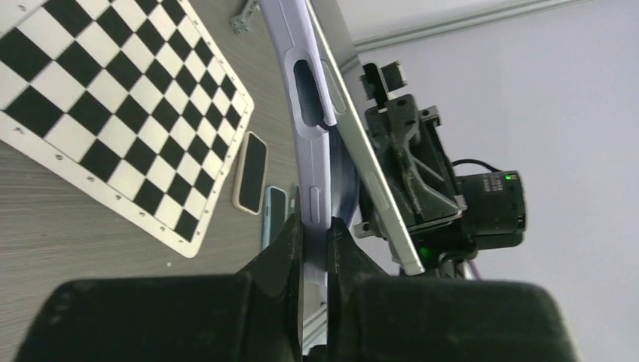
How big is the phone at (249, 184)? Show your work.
Real size ≈ 15.2 cm
Edges: (245, 211), (257, 136)
Apparent size = √((257 − 245)² + (211 − 136)²) = 76 px
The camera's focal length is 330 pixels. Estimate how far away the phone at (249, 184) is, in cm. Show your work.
Depth = focal length × real size / apparent size = 330 × 15.2 / 76 = 66.0 cm
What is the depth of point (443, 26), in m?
0.837
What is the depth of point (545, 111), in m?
0.756
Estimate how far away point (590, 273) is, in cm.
70.5
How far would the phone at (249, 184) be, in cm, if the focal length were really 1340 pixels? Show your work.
Depth = focal length × real size / apparent size = 1340 × 15.2 / 76 = 268.0 cm
